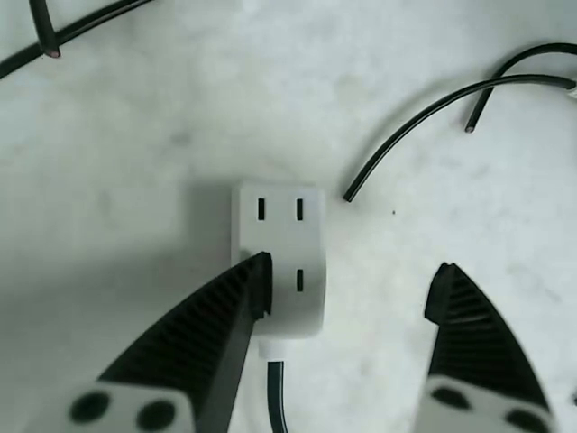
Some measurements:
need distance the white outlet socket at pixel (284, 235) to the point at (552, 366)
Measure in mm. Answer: It's about 138mm.
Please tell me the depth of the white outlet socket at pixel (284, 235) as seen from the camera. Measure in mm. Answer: Its depth is about 138mm.
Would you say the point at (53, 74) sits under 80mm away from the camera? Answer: no
